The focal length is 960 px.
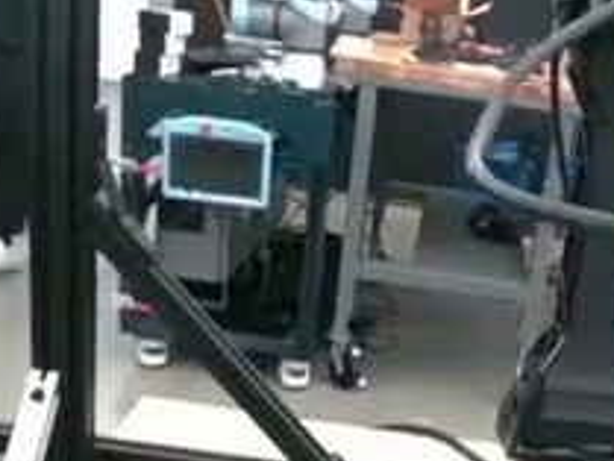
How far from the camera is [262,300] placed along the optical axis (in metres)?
2.871

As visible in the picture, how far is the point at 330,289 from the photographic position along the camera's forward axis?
285.8 cm

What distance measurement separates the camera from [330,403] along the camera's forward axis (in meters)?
2.569

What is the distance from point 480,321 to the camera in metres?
3.240

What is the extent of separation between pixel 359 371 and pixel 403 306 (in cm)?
59.5

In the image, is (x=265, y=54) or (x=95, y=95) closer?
(x=95, y=95)

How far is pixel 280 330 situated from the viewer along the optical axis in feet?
9.245

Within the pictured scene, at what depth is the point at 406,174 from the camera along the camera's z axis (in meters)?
3.265

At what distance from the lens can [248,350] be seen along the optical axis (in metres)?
2.704

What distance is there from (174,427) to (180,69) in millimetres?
1917

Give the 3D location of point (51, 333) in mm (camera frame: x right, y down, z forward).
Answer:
(-167, 70, 651)

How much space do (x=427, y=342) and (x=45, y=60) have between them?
253.2 centimetres

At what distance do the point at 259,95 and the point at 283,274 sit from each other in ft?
2.136

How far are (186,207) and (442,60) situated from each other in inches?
31.65

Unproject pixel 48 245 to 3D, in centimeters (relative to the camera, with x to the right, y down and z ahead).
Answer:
(-16.2, 1.1, 63.4)

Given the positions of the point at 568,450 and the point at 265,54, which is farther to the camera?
the point at 265,54

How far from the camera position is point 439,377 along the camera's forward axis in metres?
2.791

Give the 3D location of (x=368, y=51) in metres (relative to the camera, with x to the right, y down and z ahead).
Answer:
(0.174, -0.475, 2.622)

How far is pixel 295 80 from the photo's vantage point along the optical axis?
2512 millimetres

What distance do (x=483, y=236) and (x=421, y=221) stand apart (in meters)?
0.208
